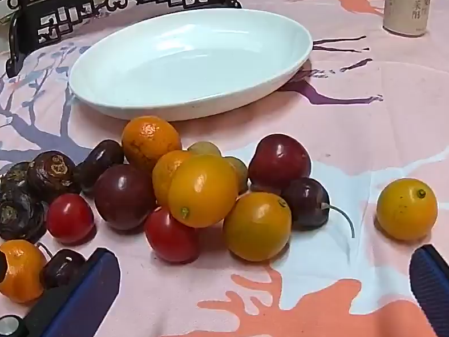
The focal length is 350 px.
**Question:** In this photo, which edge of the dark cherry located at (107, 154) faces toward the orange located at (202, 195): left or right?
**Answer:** right

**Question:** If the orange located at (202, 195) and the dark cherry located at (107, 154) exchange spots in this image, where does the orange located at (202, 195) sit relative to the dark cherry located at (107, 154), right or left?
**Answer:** left

